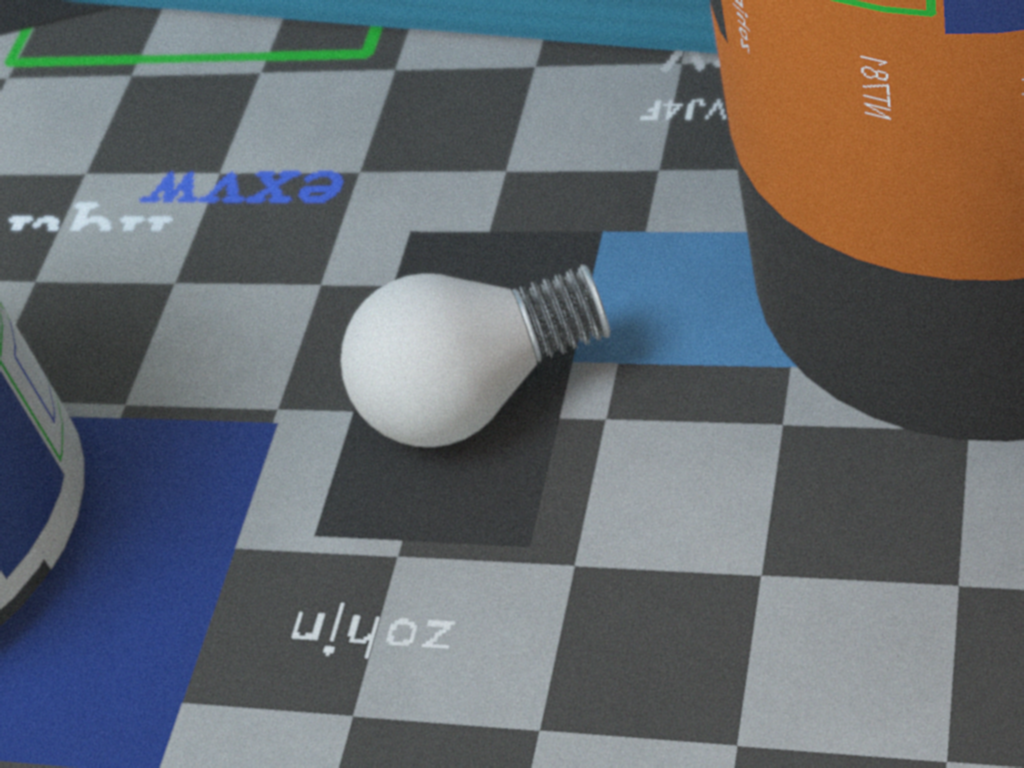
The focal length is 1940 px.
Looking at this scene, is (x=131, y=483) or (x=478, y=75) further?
(x=478, y=75)

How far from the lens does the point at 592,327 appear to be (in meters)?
0.34

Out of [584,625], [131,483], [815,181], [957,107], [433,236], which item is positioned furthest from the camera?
[433,236]

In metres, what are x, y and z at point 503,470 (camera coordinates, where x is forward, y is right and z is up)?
(0.342, -0.002, -0.015)

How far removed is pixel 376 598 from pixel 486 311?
0.172 ft

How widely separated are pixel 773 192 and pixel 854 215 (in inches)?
0.74

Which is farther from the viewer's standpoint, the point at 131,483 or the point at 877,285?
the point at 131,483

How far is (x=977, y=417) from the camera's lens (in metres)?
0.32

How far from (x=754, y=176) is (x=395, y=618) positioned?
9.5 centimetres

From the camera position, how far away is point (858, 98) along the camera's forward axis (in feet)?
0.91

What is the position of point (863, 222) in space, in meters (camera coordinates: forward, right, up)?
(0.296, 0.054, 0.025)

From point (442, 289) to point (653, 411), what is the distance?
1.73 inches

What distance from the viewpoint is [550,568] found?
1.072ft

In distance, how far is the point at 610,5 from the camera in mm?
401

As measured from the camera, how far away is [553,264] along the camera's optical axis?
37.3 centimetres

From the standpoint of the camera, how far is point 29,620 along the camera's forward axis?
342 mm

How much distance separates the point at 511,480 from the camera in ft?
1.12
